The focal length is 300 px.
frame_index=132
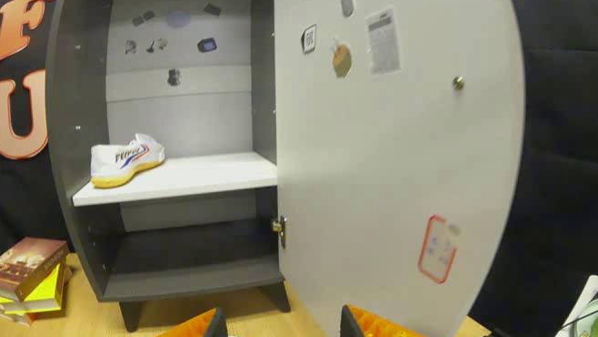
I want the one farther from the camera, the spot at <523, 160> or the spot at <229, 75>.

the spot at <523, 160>

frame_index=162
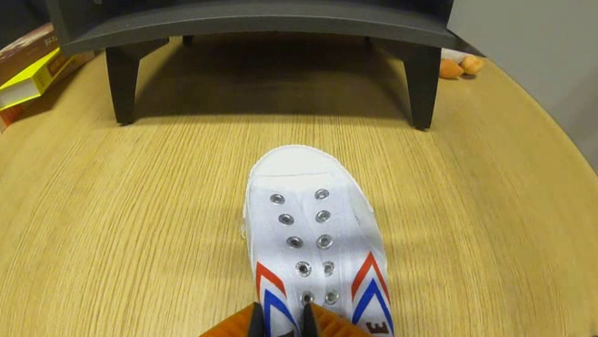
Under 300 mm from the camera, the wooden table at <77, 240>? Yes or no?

yes

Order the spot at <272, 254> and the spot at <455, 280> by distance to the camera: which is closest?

the spot at <272, 254>

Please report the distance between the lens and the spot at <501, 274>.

about 186 mm

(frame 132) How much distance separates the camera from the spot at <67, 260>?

about 637 mm

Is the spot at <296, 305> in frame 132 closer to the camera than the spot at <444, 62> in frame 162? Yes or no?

no

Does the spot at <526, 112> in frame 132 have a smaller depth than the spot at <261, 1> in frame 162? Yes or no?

no

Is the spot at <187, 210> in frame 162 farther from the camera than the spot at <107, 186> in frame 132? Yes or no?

no

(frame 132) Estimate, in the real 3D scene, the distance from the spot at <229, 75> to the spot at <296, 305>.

about 607 mm

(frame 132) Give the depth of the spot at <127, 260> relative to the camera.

about 509 mm

